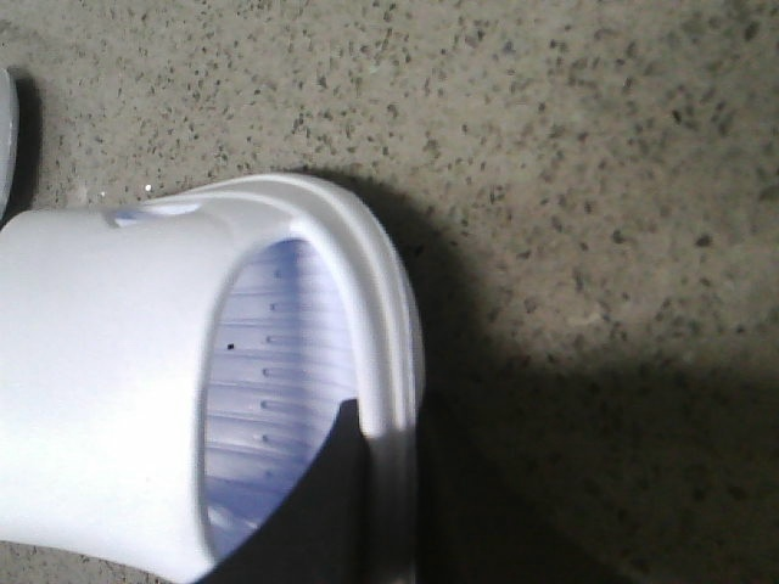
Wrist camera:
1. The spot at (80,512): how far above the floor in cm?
~5.2 cm
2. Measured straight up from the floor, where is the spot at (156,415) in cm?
~4.7 cm
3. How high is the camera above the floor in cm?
~11.0 cm
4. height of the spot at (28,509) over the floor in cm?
~5.6 cm
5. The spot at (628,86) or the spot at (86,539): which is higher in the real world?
The spot at (86,539)
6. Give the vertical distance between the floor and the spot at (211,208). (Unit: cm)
~3.1 cm
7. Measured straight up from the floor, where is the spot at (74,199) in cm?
~0.0 cm
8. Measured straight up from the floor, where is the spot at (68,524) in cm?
~5.2 cm
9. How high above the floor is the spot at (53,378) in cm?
~5.5 cm
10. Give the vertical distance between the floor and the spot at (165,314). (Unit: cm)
~4.4 cm
